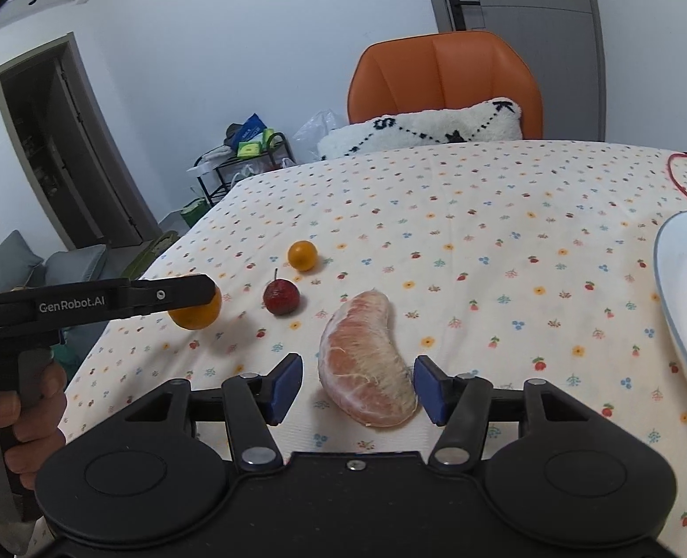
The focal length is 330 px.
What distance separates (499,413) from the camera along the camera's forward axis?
8.2cm

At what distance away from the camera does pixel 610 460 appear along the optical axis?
0.134 feet

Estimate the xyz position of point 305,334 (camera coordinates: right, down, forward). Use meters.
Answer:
(-0.025, 0.035, 0.209)

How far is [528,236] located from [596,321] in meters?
0.092

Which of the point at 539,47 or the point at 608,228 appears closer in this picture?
the point at 608,228

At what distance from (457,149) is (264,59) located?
1.718m

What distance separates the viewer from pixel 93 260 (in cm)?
117.9

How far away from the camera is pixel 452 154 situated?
1.211 ft

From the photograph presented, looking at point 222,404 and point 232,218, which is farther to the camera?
point 232,218

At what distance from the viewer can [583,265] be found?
182mm

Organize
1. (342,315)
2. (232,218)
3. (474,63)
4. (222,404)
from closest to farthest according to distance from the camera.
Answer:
(222,404), (342,315), (232,218), (474,63)

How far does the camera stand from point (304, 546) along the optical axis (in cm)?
3.5

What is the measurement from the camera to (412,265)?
0.231 m

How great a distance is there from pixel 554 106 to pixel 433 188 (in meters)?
1.622

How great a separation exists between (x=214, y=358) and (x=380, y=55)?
2.634 ft

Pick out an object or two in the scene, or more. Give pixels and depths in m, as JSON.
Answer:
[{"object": "peeled pomelo segment", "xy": [366, 363], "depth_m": 0.136}, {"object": "red fruit", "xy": [281, 297], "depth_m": 0.222}]

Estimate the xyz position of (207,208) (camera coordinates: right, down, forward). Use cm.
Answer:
(-93.0, -48.2, 207.8)

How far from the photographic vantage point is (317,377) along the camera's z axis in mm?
181
